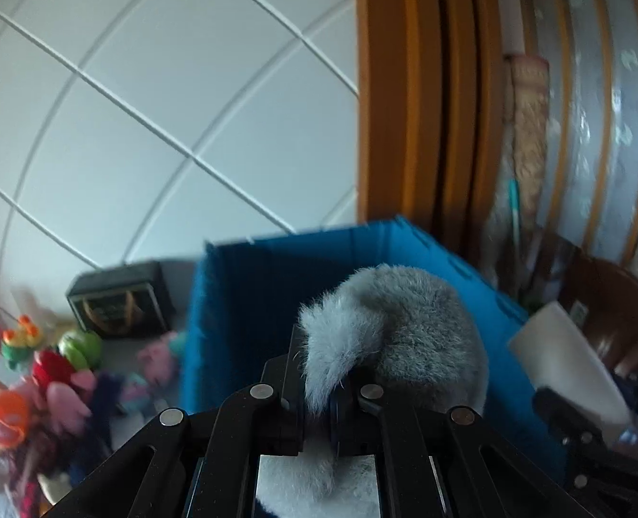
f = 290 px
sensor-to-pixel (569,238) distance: 98.1 cm
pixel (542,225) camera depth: 104.8 cm
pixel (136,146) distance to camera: 59.0 cm
